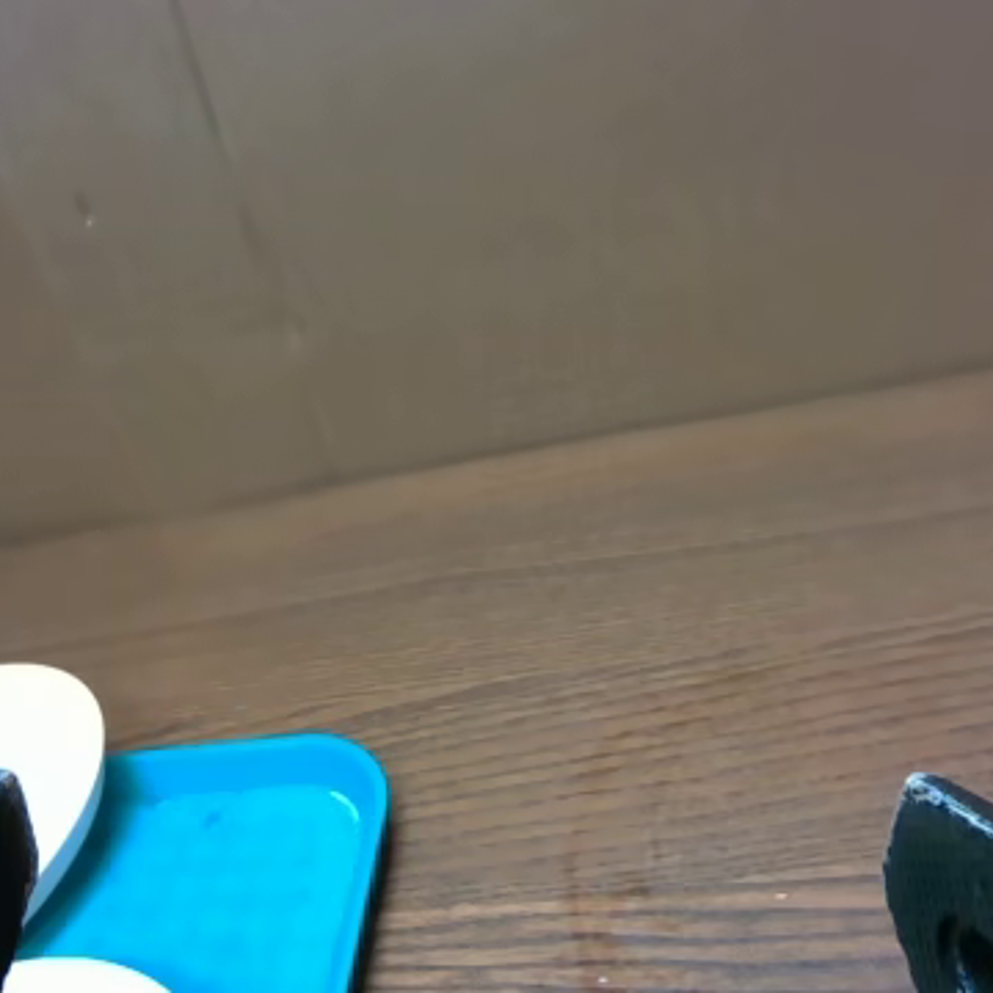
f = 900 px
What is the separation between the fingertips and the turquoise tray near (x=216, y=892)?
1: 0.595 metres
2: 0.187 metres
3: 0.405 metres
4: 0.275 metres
4: 0.275 metres
